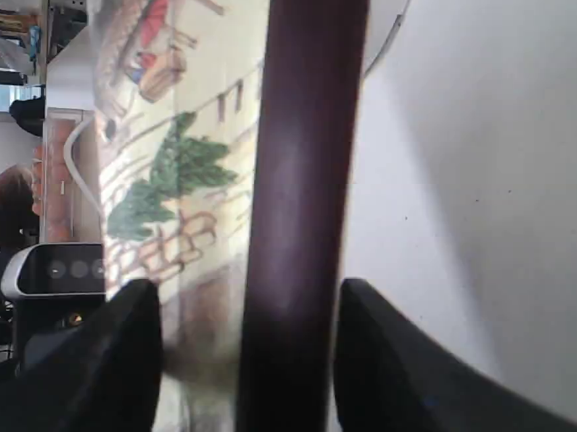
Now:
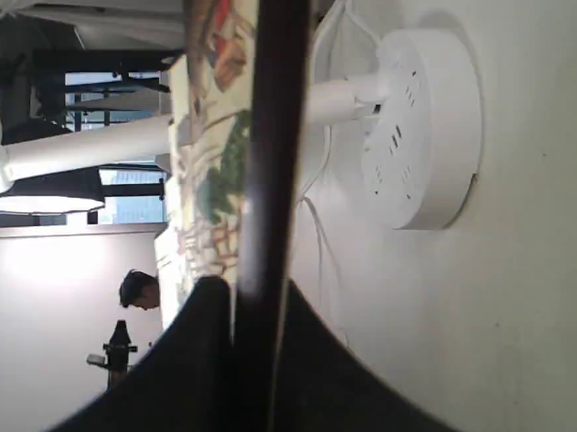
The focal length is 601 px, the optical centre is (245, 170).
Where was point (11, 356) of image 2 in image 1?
out of view
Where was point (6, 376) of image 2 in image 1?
out of view
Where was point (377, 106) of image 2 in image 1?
out of view
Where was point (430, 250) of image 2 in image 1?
hidden
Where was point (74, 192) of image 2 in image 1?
out of view
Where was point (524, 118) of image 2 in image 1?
out of view
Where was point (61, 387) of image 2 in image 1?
out of view
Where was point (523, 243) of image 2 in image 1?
[473, 104]
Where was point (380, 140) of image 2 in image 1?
out of view
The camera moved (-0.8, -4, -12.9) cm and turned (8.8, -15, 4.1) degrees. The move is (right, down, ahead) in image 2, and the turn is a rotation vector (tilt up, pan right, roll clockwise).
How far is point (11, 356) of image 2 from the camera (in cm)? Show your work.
In image 1: out of view, so can't triangulate
Depth ≈ 304.8 cm
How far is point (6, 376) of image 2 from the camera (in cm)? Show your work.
In image 1: out of view, so can't triangulate
Depth ≈ 301.9 cm
